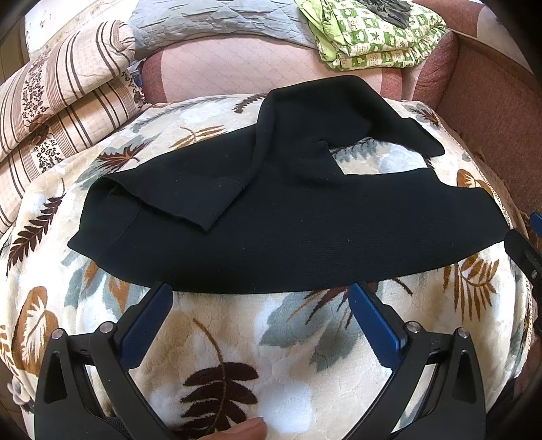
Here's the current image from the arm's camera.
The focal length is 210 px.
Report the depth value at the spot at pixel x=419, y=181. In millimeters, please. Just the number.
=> 184
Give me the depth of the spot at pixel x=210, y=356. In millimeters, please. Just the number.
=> 118
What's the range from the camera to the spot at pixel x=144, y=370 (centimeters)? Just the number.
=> 11
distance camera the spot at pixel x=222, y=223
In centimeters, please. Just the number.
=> 16
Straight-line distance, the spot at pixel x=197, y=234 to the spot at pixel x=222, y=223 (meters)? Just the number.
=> 0.02
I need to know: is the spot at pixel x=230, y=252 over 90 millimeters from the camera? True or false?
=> true
